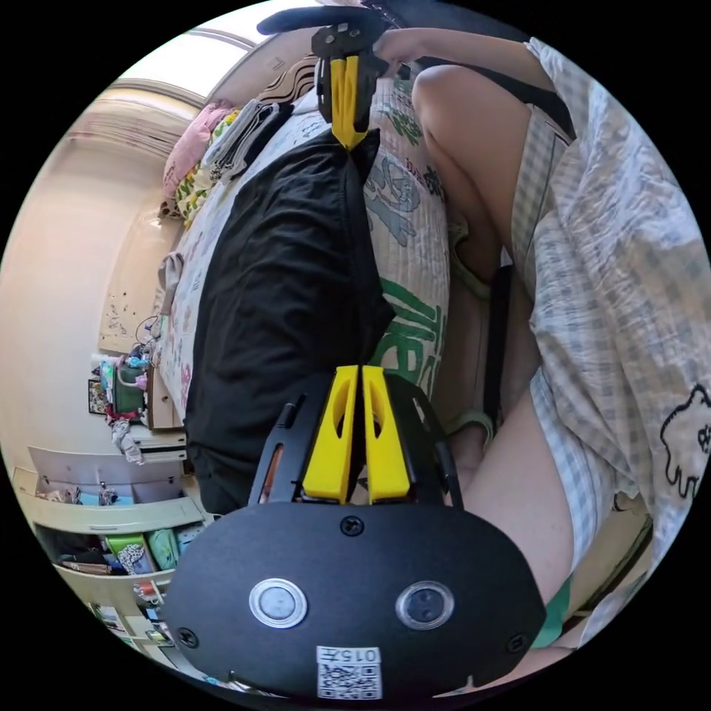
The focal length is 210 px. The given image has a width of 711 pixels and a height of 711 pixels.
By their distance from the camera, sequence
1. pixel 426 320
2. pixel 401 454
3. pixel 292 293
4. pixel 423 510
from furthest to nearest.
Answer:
pixel 426 320 → pixel 292 293 → pixel 401 454 → pixel 423 510

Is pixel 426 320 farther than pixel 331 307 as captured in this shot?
Yes

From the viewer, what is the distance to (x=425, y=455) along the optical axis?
0.230 ft

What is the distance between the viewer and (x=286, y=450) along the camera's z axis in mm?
71

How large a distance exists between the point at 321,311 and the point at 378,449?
0.116 metres

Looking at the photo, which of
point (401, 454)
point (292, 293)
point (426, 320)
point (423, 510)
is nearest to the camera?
point (423, 510)

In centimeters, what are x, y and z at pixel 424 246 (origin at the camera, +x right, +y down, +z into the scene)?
(7.3, -13.1, 20.6)

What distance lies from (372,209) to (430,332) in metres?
0.141

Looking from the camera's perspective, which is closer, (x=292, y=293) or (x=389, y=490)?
(x=389, y=490)

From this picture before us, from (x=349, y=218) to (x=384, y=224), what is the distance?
1.56 inches

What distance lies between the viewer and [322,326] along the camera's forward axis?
0.159 meters

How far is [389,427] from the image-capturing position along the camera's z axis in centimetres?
8.1

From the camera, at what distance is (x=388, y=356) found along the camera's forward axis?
0.610 ft

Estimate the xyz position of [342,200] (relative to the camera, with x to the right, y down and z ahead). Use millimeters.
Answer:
(-15, -148, 155)

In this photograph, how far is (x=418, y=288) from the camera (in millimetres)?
201

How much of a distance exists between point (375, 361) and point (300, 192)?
0.601 ft

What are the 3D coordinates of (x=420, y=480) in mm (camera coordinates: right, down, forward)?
(21, 40, 62)

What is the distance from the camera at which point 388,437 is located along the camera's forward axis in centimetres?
7.8

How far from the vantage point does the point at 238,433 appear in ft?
0.497

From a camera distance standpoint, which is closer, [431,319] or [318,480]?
[318,480]

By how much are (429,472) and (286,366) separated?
121 millimetres

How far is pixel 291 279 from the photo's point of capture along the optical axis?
5.92 inches

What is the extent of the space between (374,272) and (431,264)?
9.2 cm
